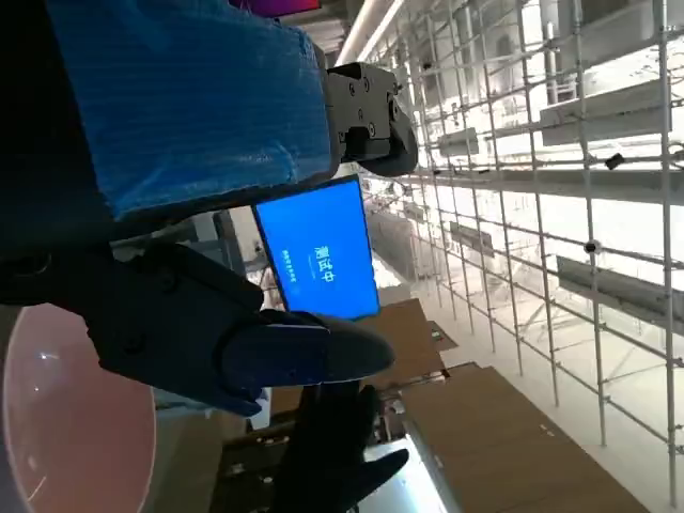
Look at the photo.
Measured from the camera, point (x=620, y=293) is 9.0 feet away.
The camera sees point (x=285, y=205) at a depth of 4.4 feet.
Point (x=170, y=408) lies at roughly 3.8 feet from the camera.
